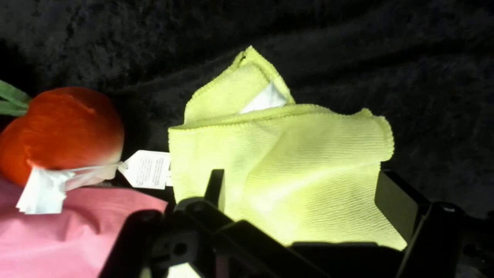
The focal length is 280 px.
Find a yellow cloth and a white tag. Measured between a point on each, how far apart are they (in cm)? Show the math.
Yellow cloth: pixel (299, 153), depth ≈ 18.6 cm
White tag: pixel (144, 168), depth ≈ 23.3 cm
Difference in the image plane ≈ 12.0 cm
Depth difference = 23.3 - 18.6 = 4.7 cm
Straight-line distance = √(difference in the image plane² + depth difference²) = √(12.0² + 4.7²) = 12.9 cm
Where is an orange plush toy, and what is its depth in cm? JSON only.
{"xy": [64, 135], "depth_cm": 17.8}
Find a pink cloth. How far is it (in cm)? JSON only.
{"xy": [55, 245], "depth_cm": 19.4}
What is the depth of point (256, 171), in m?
0.192
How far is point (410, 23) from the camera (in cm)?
19.3
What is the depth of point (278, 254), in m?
0.082
